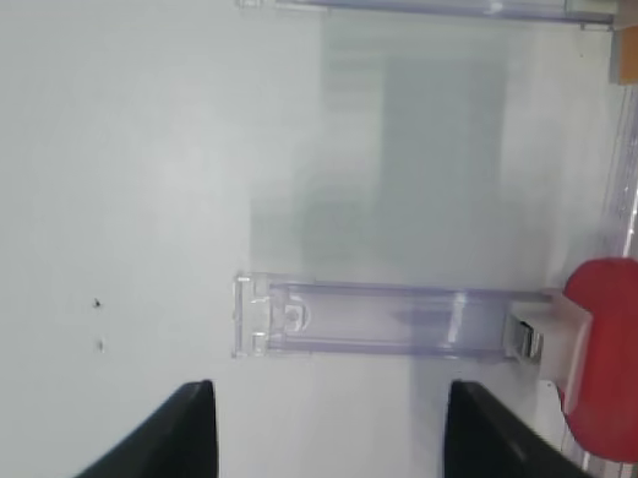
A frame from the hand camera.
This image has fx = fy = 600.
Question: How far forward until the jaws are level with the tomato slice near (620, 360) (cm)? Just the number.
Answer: 8.8

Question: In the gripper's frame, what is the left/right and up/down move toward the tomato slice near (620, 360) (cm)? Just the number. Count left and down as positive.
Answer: (-10.6, 4.1)

